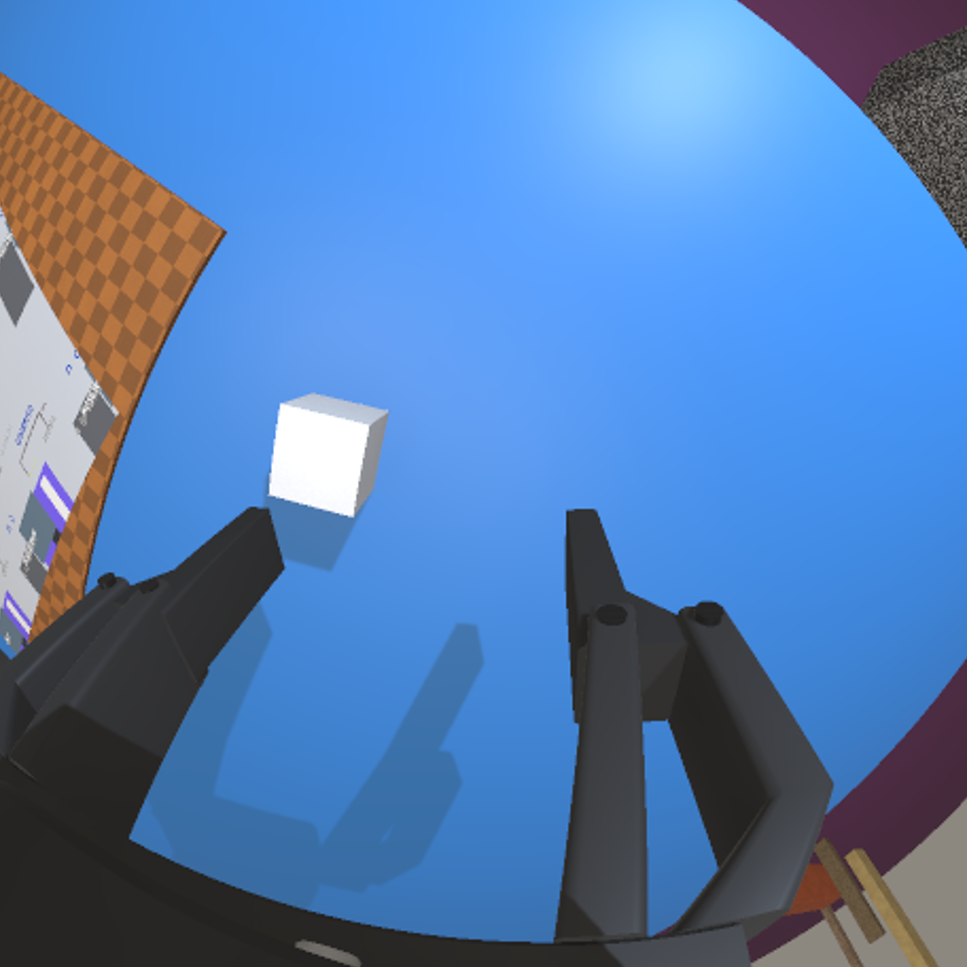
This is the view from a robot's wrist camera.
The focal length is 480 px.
Q1. If I'm the end effector, what's the offset to the block from my fingertips (cm)? Round it.
A1. 3 centimeters left, 2 centimeters up and 2 centimeters forward

Q2. If I'm the end effector, what's the offset to the spot at pixel x=546, y=887 from my fingertips (cm)? Round it.
A2. 3 centimeters right, 29 centimeters down and 2 centimeters forward

Q3. If I'm the end effector, what's the offset to the spot at pixel x=490, y=811 from my fingertips (cm)? Round it.
A3. 0 centimeters right, 18 centimeters down and 3 centimeters forward

Q4. If I'm the end effector, what's the offset to the spot at pixel x=276, y=666 from my fingertips (cm)? Round it.
A4. 8 centimeters left, 8 centimeters down and 3 centimeters forward

